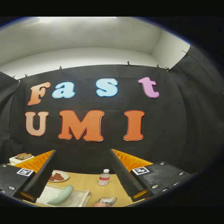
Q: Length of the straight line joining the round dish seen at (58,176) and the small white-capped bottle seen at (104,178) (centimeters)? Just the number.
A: 34.8
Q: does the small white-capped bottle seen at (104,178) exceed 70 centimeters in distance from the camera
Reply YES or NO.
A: NO
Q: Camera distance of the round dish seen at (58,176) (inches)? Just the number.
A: 20.7
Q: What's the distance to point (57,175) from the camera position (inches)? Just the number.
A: 21.1
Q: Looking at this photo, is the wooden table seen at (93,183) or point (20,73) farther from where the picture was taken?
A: point (20,73)
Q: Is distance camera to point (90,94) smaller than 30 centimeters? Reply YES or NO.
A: NO
